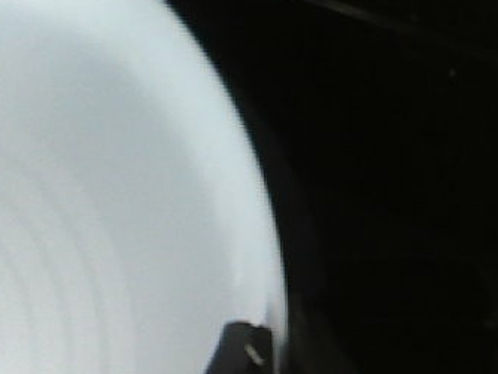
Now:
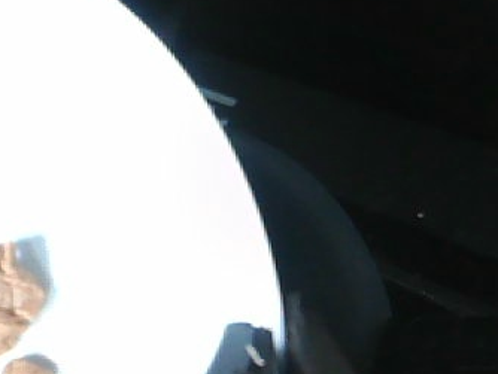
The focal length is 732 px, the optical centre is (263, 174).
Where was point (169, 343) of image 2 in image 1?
out of view
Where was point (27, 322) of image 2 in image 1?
out of view
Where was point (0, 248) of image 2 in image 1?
out of view
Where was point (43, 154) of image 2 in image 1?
out of view
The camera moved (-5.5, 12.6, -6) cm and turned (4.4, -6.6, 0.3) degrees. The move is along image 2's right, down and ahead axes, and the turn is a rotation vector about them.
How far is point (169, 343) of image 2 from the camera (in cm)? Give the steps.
In image 1: out of view, so can't triangulate
Depth by eye ≈ 13.4 cm
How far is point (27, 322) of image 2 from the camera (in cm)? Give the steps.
In image 1: out of view, so can't triangulate
Depth by eye ≈ 14.4 cm
